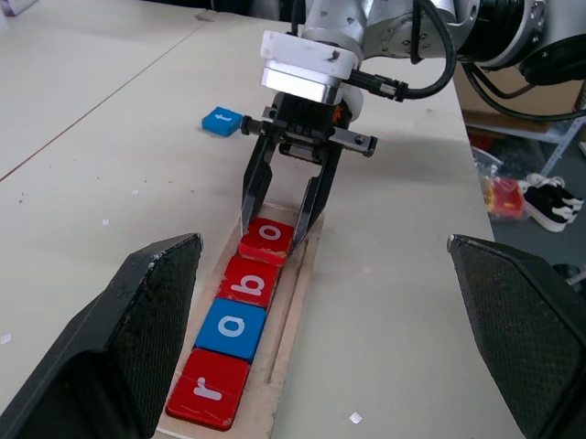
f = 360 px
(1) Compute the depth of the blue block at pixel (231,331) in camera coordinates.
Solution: 188 mm
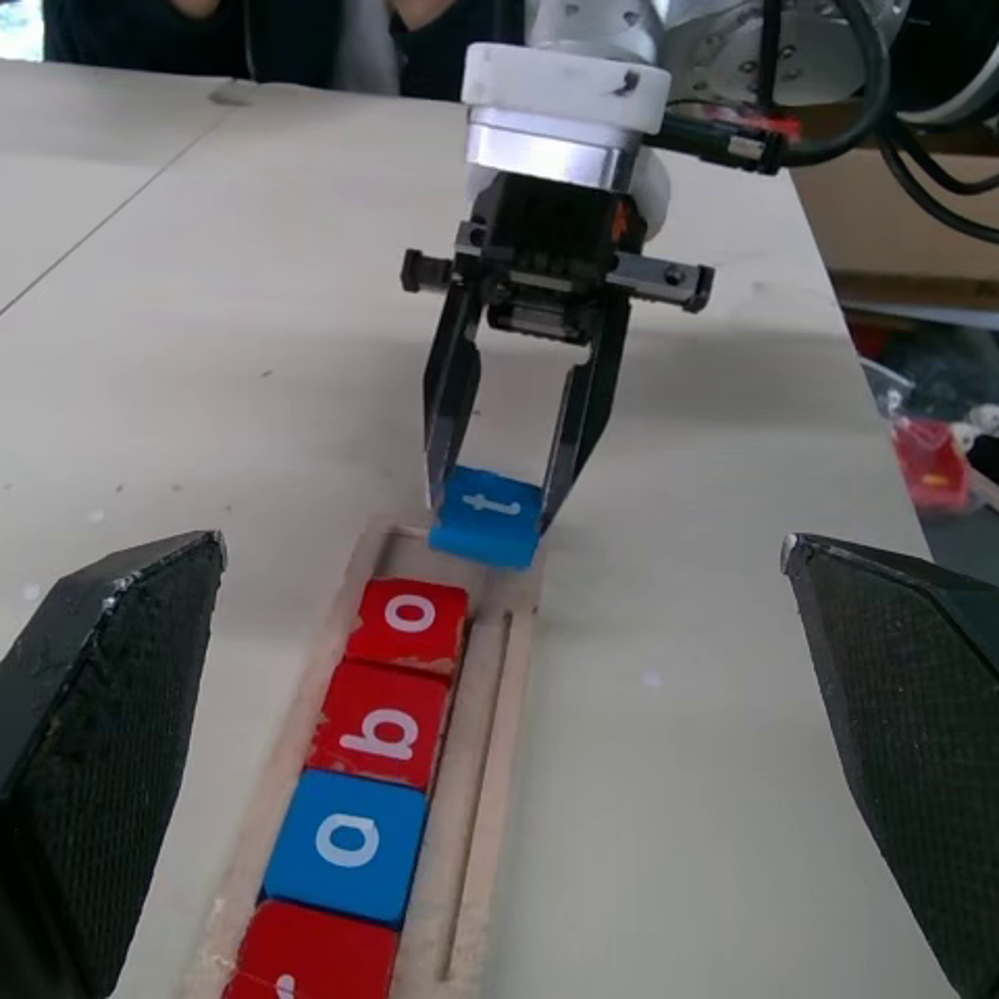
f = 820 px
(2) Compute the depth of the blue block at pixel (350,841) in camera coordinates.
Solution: 180 mm
